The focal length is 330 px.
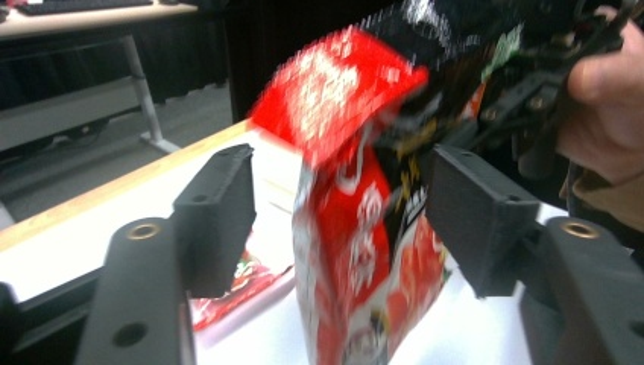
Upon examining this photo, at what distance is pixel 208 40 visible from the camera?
2.336 metres

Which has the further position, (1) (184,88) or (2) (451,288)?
(1) (184,88)

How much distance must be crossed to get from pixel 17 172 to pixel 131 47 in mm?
859

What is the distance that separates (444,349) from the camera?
0.939 feet

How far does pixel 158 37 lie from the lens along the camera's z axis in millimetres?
2077

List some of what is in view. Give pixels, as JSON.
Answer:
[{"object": "bag", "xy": [357, 228]}]

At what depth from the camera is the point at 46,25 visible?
990 mm

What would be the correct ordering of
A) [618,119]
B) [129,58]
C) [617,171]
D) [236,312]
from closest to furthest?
1. [618,119]
2. [617,171]
3. [236,312]
4. [129,58]

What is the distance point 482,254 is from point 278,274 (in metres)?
0.281

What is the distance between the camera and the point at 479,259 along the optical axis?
0.082 metres

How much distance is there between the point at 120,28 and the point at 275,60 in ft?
2.021

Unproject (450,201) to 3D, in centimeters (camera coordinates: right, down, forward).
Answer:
(3.7, 0.5, 9.4)

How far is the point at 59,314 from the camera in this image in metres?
0.067

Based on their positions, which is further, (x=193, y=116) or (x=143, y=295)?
(x=193, y=116)

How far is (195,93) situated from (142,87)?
0.870 m

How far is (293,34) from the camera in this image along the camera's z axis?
1.378 metres

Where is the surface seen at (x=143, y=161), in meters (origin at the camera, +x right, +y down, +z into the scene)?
(-0.930, -0.110, 1.713)

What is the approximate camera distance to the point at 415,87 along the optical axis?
137 mm
